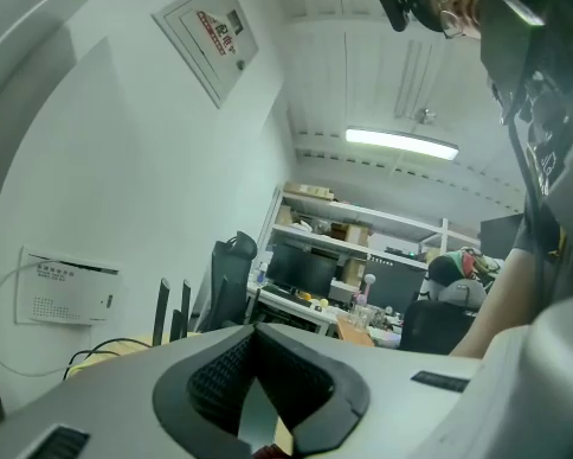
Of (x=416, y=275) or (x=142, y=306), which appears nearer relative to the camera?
(x=142, y=306)

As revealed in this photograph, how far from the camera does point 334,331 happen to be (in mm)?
1254

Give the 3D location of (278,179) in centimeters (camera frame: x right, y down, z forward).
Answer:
(-9.1, -64.6, 228.0)

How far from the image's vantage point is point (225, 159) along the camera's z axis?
0.849 meters

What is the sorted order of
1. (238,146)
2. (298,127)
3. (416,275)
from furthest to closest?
1. (298,127)
2. (416,275)
3. (238,146)

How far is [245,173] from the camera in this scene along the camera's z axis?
1.463 m

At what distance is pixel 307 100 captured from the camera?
1.919 m

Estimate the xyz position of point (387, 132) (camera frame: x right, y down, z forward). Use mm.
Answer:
(1023, -949, 1581)

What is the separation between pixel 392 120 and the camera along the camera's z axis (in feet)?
6.014

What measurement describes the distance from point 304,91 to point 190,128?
180.4 centimetres

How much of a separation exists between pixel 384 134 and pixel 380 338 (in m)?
1.736

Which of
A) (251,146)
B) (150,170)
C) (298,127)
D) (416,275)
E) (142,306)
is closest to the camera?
(150,170)

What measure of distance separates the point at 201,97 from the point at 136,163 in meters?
0.394

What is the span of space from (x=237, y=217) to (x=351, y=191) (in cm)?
200.8

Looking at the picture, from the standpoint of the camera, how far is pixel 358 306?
3.992 ft

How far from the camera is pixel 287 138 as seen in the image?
224.5 cm

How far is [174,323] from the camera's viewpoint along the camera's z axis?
12.8 centimetres

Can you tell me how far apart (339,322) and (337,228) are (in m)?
1.491

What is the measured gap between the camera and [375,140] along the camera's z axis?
5.566ft

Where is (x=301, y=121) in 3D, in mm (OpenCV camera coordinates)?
(240, -1488, 2293)

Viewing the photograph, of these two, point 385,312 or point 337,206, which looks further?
point 337,206

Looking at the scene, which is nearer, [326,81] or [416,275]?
[416,275]

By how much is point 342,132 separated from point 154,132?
241.3 cm
